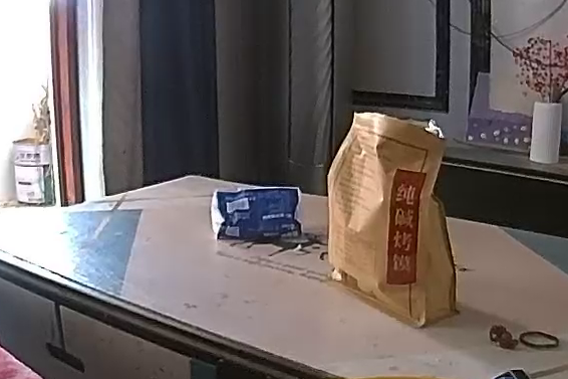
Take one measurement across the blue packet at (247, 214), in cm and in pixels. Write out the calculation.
True span ~ 15.2 cm
Opposite edges: (212, 215), (296, 213)
Apparent span = sqrt((296 - 212)**2 + (215 - 213)**2) = 84 px
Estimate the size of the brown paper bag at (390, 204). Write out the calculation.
True span ~ 25.1 cm
Opposite edges: (387, 116), (394, 314)
Apparent span = sqrt((394 - 387)**2 + (314 - 116)**2) = 198 px
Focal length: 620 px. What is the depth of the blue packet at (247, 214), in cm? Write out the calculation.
Depth = focal length * true span / apparent span = 620 * 15.2 / 84 = 112.2 cm
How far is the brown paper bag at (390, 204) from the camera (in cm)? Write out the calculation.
Depth = focal length * true span / apparent span = 620 * 25.1 / 198 = 78.6 cm
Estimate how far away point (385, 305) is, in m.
0.784
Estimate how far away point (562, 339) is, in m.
0.677
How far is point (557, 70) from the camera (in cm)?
186.8
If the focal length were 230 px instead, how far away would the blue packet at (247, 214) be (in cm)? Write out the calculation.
Depth = focal length * true span / apparent span = 230 * 15.2 / 84 = 41.6 cm
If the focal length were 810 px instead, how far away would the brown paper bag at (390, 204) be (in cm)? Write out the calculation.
Depth = focal length * true span / apparent span = 810 * 25.1 / 198 = 102.7 cm
